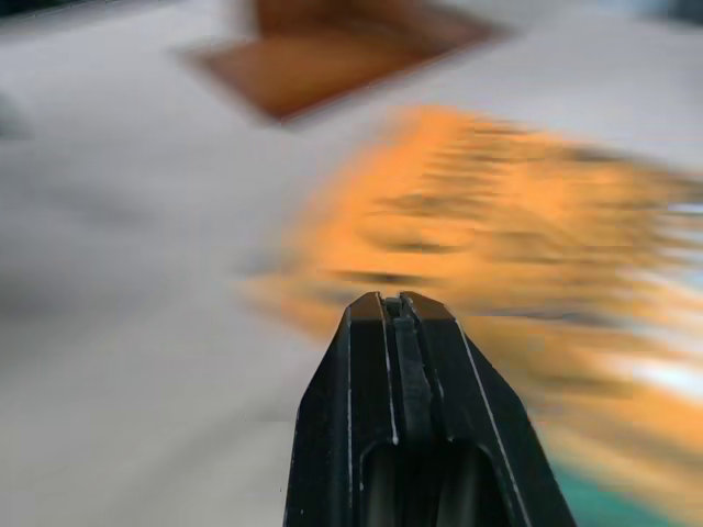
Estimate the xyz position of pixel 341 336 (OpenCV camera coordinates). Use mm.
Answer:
(-1, 13, 74)

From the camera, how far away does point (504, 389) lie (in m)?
0.07

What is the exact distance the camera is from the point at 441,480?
5.9 centimetres

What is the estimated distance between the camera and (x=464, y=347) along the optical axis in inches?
2.76

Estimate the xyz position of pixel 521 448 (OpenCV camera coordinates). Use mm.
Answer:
(23, 25, 57)

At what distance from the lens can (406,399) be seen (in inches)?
2.44

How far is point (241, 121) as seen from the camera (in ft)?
1.14

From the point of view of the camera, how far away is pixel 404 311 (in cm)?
8.2

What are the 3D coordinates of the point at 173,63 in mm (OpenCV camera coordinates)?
(-172, -197, 423)

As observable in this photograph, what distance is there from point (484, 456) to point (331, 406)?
0.02 metres

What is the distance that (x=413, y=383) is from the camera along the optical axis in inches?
2.53

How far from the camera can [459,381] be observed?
0.210 ft

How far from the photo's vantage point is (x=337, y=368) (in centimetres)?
6.8
